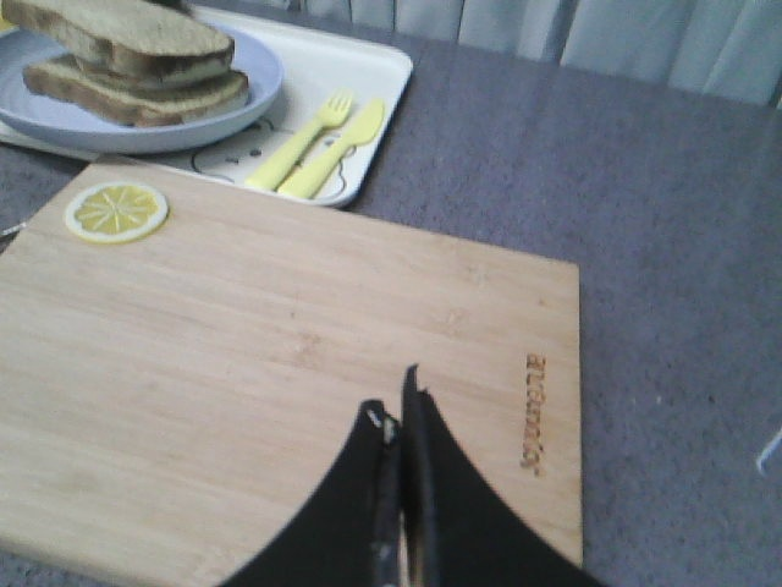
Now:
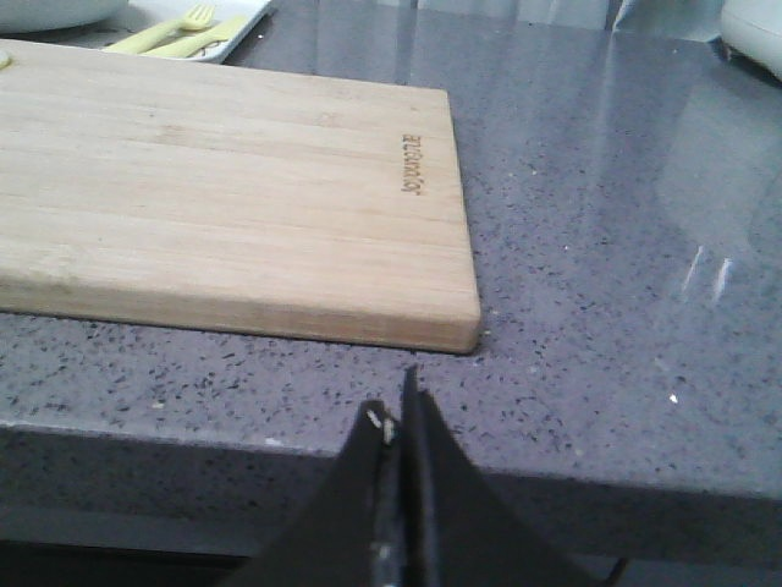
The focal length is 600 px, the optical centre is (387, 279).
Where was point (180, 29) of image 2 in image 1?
[321, 129]
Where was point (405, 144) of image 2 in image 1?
[528, 374]
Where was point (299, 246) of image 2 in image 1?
hidden
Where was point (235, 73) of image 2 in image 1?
[369, 233]
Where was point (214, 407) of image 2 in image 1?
out of view
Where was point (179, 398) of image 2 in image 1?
out of view
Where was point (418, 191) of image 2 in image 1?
[537, 468]
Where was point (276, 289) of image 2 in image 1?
out of view
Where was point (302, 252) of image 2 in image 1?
hidden
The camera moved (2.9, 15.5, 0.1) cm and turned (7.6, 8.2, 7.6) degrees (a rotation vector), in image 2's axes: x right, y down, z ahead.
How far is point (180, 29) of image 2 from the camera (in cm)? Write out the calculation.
Same point in image 1: (321, 129)
Lens distortion: small
With the camera's turn undone = (321, 129) rotated by (-7.6, -8.2, -7.6) degrees = (220, 224)
Shift in y = 224 − 29 = 195 px
Pixels from centre = 224 − 279 = -55 px
Depth = (focal length × move down − pixels from centre × move ahead) ÷ shift = (600 × 15.5 − (-55) × 0.1) ÷ 195 = (9300 − (-5.5)) ÷ 195 = 9305.5 ÷ 195 = 47.7 cm
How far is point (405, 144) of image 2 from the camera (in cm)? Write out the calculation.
Same point in image 1: (528, 374)
Lens distortion: small
With the camera's turn undone = (528, 374) rotated by (-7.6, -8.2, -7.6) degrees = (459, 440)
Shift in y = 440 − 144 = 296 px
Pixels from centre = 440 − 279 = 161 px
Depth = (focal length × move down − pixels from centre × move ahead) ÷ shift = (600 × 15.5 − 161 × 0.1) ÷ 296 = (9300 − 16.1) ÷ 296 = 9283.9 ÷ 296 = 31.4 cm
